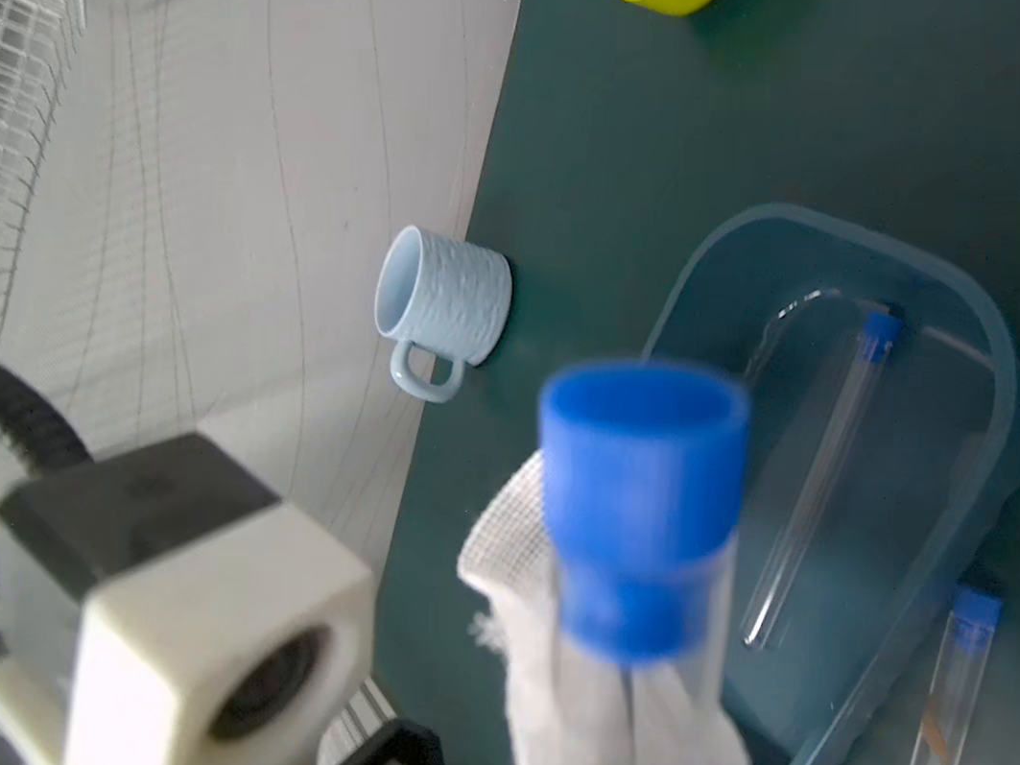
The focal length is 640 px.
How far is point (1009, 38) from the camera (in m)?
0.289
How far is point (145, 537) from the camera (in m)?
0.091
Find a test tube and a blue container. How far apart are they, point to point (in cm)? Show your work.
Test tube: at (877, 335), depth ≈ 29.8 cm
Blue container: at (788, 275), depth ≈ 32.7 cm
Gap across the image ≈ 4.5 cm
Depth gap = 32.7 − 29.8 = 2.9 cm
Total distance = √(gap across the image² + depth gap²) = √(4.5² + 2.9²) = 5.4 cm
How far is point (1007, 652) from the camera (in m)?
0.239
